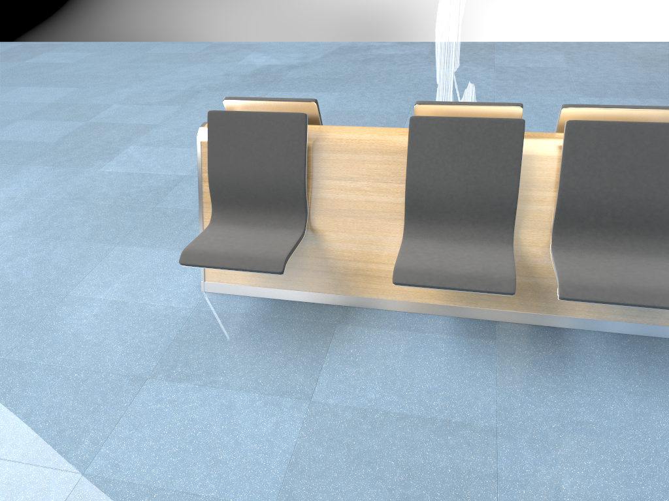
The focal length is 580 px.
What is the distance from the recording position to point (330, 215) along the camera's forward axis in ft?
9.20

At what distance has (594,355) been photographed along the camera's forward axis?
2507mm

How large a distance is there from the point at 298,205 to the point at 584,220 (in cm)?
128

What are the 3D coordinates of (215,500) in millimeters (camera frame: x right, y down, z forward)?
(-412, 869, 2014)

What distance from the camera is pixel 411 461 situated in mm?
2105

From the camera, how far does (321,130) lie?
277 cm

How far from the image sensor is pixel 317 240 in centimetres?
285

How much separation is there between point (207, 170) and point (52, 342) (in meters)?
1.11

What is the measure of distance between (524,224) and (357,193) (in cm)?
77

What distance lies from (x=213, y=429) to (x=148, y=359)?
0.56m

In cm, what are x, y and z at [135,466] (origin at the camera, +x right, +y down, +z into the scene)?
(-74, 80, 215)

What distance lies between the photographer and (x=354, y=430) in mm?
2235

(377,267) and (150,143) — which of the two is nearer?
(377,267)

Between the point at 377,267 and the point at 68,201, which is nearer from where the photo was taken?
the point at 377,267

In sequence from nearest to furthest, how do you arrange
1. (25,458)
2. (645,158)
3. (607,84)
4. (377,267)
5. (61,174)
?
(25,458) → (645,158) → (377,267) → (61,174) → (607,84)

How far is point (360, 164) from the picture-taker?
8.90 feet

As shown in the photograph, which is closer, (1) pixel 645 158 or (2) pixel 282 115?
(1) pixel 645 158

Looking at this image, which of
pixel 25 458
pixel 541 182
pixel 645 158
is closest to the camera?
pixel 25 458

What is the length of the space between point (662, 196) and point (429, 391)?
125cm

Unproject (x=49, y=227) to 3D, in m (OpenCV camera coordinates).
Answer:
(-1.83, -0.14, 3.72)

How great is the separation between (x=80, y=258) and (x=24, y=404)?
1140 mm

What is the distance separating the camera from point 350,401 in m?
2.36

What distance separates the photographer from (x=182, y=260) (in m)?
2.60
